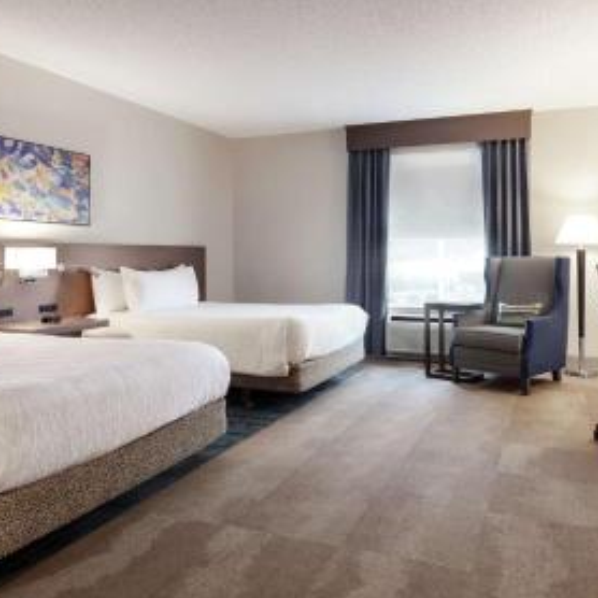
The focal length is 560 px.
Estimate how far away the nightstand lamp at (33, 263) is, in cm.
394.5
